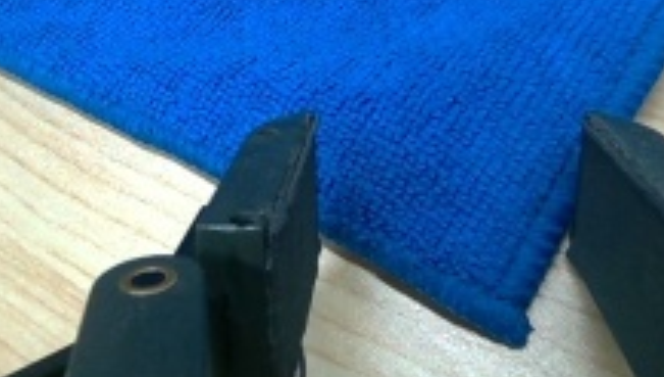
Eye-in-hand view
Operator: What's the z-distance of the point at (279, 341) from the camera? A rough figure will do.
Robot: Around 0.08 meters.
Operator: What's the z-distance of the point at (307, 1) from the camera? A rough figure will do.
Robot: Around 0.14 meters.
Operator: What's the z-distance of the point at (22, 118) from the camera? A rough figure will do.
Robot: Around 0.15 meters.
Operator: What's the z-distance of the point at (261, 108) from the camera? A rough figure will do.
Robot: Around 0.12 meters.
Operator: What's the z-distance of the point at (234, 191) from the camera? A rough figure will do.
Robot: Around 0.08 meters.
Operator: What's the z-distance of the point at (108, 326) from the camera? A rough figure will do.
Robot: Around 0.06 meters.
